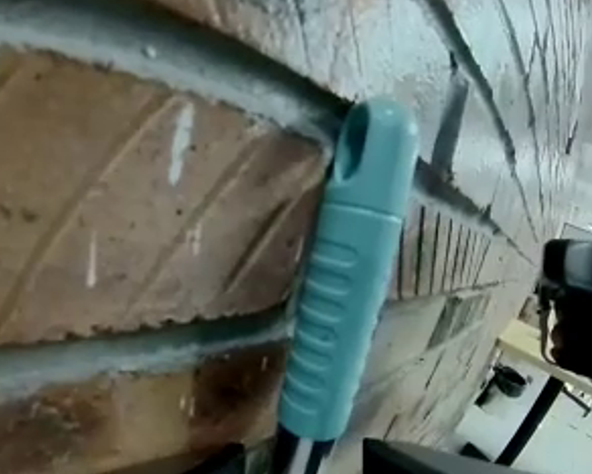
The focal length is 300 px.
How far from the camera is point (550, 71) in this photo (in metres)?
0.28

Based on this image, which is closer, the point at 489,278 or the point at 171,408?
the point at 171,408

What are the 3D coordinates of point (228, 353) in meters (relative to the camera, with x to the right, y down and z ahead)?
(-0.019, 0.032, 0.080)

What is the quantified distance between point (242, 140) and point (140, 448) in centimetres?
8.3

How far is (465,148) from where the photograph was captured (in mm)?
151

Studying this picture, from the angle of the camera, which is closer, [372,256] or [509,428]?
[372,256]

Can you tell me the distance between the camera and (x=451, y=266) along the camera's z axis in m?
0.20

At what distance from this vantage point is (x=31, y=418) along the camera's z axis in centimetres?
4.5

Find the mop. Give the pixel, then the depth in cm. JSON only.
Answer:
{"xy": [347, 272], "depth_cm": 7.7}

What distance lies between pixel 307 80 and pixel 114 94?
0.04 meters

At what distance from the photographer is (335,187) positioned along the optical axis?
82 mm

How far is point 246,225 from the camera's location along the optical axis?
0.07 metres

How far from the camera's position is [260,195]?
0.07 m

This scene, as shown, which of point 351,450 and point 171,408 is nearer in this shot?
point 171,408

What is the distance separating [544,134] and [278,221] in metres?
0.45

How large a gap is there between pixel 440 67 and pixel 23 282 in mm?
145

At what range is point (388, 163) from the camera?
0.08 meters

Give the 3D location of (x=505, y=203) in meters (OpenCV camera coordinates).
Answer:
(0.203, -0.039, 0.267)
